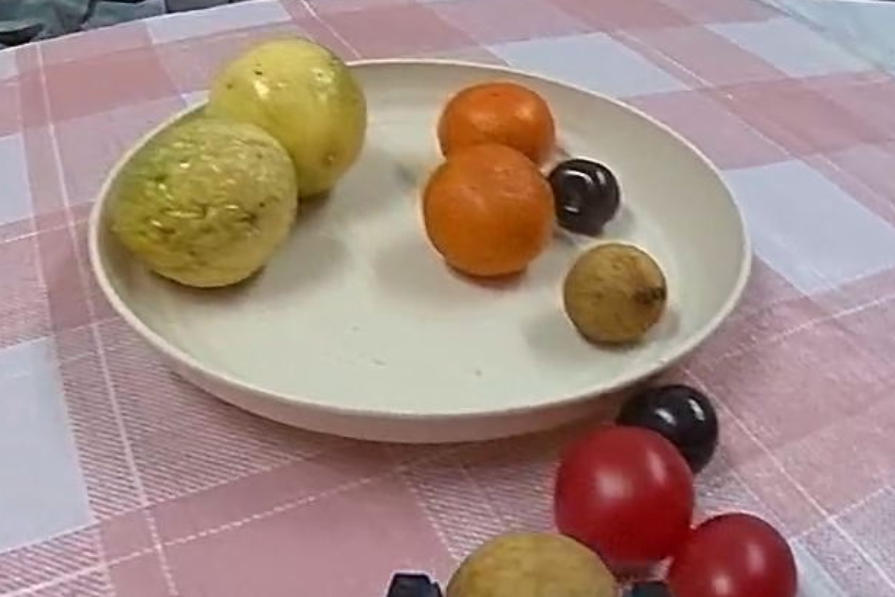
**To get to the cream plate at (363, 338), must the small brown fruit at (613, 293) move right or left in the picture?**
left

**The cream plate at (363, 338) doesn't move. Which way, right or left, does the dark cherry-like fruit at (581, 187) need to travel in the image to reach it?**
left

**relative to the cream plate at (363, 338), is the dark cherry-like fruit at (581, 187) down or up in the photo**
up

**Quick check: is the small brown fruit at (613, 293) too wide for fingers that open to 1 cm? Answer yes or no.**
yes

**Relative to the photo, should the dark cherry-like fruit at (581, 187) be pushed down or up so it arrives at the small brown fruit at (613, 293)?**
down

